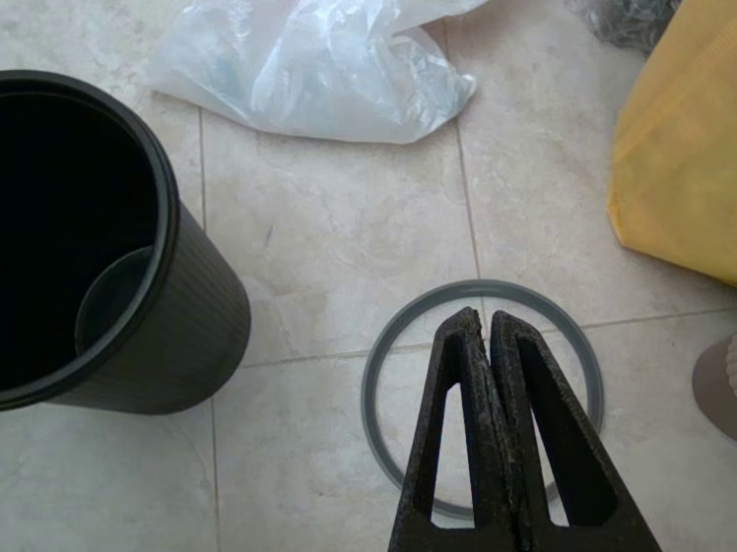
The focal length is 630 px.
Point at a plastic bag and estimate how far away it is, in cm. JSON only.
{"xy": [305, 67], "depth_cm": 66.9}
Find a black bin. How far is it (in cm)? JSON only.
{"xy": [26, 281], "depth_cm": 62.3}
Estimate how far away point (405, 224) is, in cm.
72.0
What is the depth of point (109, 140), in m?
0.520
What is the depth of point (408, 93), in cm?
67.3
